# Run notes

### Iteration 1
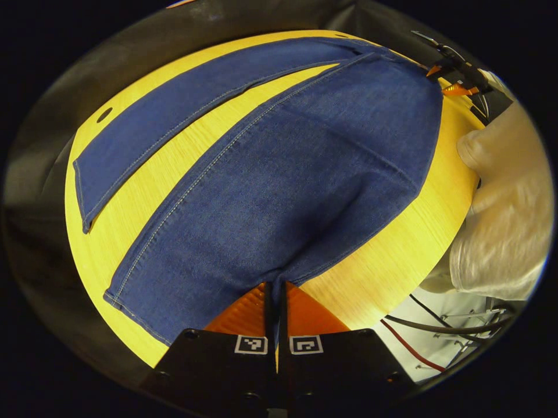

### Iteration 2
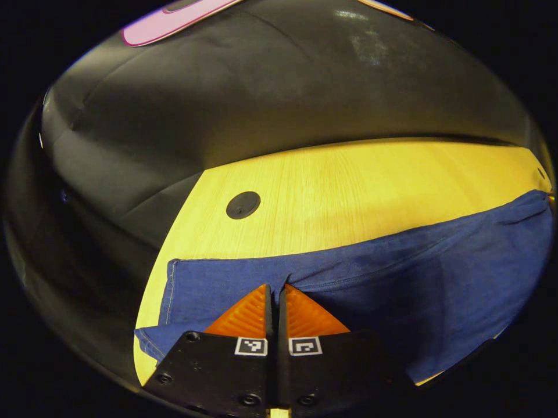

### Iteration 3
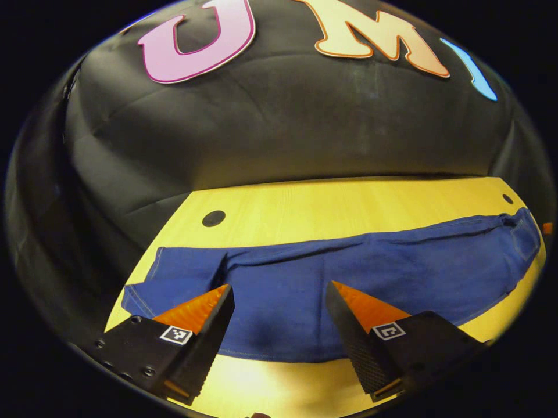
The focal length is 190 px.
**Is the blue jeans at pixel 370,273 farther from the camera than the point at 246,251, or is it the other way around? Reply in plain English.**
Given the blue jeans at pixel 370,273 and the point at 246,251, the farther one from the lens is the point at 246,251.

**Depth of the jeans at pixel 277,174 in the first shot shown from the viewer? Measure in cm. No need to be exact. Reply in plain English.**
Seen from the camera, the jeans at pixel 277,174 in the first shot shown lies at a depth of 15 centimetres.

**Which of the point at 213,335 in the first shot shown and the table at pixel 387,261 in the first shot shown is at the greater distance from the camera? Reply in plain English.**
Of the point at 213,335 in the first shot shown and the table at pixel 387,261 in the first shot shown, the one sitting further away is the table at pixel 387,261 in the first shot shown.

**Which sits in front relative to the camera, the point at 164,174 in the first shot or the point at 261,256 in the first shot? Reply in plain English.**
Of the point at 164,174 in the first shot and the point at 261,256 in the first shot, the camera is closer to the point at 261,256 in the first shot.

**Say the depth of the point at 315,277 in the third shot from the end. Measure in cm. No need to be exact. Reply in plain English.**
The depth of the point at 315,277 in the third shot from the end is 13 centimetres.

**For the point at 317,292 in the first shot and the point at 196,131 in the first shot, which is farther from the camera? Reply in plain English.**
Ranking the point at 317,292 in the first shot and the point at 196,131 in the first shot by depth, the farther comes out as the point at 196,131 in the first shot.

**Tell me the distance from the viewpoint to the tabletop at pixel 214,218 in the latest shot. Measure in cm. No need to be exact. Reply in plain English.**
The z-distance from the camera to the tabletop at pixel 214,218 in the latest shot is 37 centimetres.

